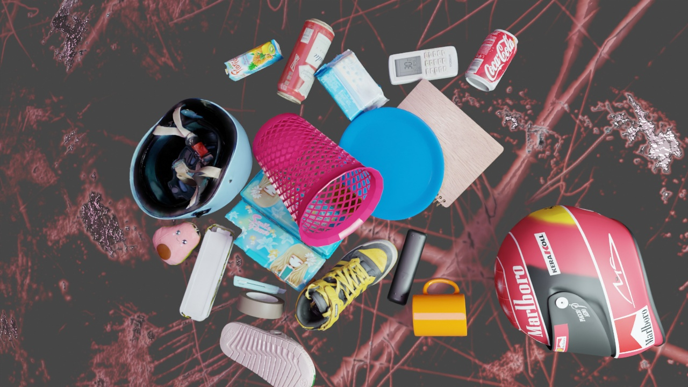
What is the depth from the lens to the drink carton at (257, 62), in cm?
107.0
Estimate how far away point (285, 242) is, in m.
0.98
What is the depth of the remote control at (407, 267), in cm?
98.3
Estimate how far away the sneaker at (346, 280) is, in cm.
95.7
